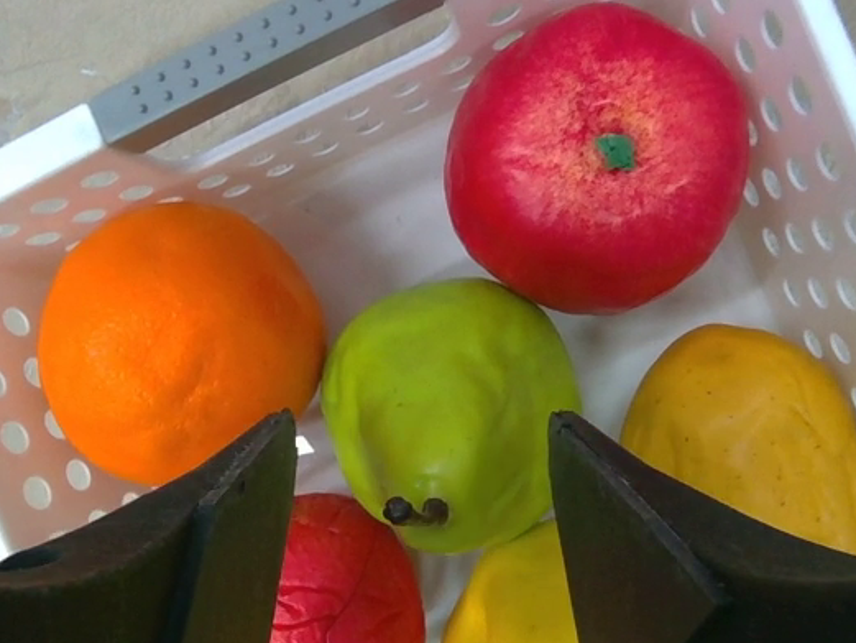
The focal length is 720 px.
Q1. If x were measured rightward from the left edge, which of the orange fruit at (x=183, y=324) and the image centre would have the higher x, the object or the centre?
A1. The centre

Q2. Going to the orange fruit at (x=183, y=324) and then back again, does the gripper move rightward first, in the camera's view?
A2. No

